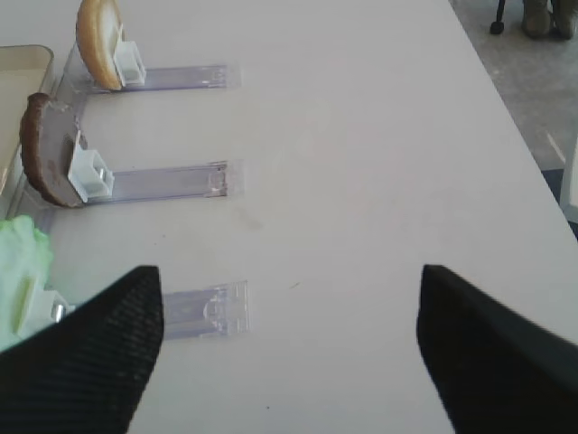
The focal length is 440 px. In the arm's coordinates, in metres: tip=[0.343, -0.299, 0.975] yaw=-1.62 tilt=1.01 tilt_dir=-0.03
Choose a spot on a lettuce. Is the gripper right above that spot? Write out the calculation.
Lettuce: at (20, 266)
Spot straight below the gripper: (294, 426)
Error right in the picture ≈ -0.174 m
Error up in the picture ≈ 0.082 m
Picture right, in the arm's axes = (cos(yaw), sin(yaw)) = (cos(-1.62), sin(-1.62)) = (-0.049, -0.999)
Picture up, in the arm's axes = (-sin(yaw), cos(yaw)) = (0.999, -0.049)
Move = error right * picture right + error up * picture up = -0.174 * (-0.049, -0.999) + 0.082 * (0.999, -0.049) = (0.090, 0.170) m
Target = tip + move = (0.343, -0.299) + (0.090, 0.170) = (0.433, -0.129) m
Length of the move = sqrt(0.090^2 + 0.170^2) = 0.192 m
Lined up (within 0.02 m)? 0.192 >= 0.02, so no
